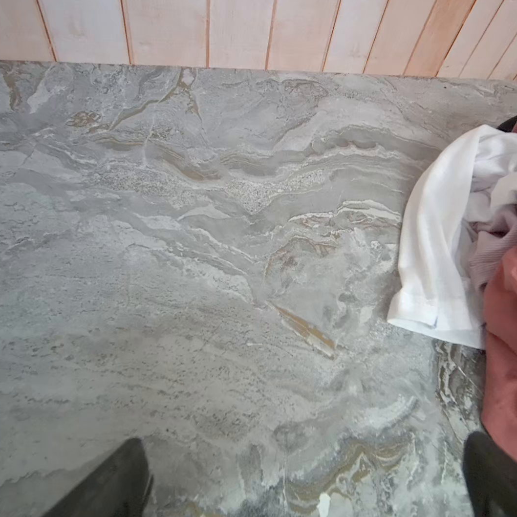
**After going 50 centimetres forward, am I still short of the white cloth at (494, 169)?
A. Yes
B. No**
B

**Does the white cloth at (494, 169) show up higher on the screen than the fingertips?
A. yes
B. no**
A

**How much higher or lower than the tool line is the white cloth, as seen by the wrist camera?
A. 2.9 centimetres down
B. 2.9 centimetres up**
B

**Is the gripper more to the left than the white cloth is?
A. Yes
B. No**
A

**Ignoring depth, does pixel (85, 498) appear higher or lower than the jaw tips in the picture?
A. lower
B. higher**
A

